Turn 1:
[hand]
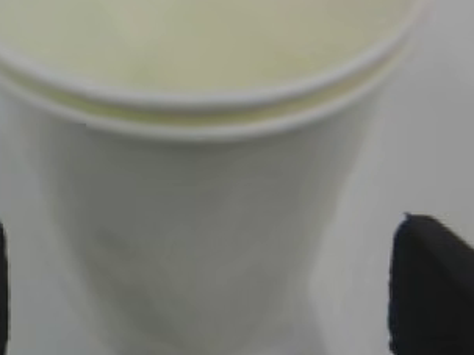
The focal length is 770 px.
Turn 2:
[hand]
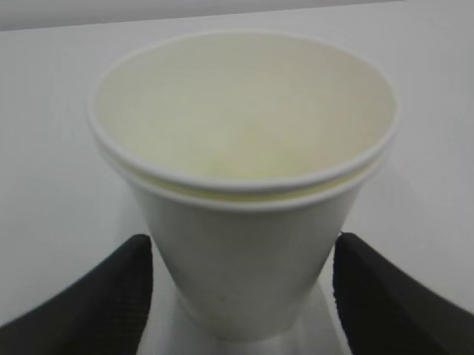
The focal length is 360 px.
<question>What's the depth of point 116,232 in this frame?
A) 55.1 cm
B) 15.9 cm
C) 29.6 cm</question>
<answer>B</answer>
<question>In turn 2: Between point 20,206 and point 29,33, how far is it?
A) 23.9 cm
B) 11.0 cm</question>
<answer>A</answer>
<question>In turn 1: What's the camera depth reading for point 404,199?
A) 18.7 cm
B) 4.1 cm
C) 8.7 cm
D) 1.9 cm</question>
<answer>A</answer>
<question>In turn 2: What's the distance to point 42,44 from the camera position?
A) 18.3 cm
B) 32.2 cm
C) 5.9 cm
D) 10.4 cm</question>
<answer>B</answer>
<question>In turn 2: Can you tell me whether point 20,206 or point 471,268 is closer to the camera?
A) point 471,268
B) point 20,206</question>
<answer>A</answer>
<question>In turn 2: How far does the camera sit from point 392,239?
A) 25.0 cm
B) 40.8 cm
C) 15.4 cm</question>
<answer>C</answer>
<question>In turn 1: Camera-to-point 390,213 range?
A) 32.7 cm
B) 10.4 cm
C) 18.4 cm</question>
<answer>C</answer>
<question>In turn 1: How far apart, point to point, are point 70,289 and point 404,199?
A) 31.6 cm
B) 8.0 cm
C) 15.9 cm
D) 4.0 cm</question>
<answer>B</answer>
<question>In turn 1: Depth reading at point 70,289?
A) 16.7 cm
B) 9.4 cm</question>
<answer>A</answer>
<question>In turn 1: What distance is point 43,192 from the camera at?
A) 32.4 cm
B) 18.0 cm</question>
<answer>B</answer>
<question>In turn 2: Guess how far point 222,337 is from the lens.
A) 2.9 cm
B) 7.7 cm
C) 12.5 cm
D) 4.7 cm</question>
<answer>C</answer>
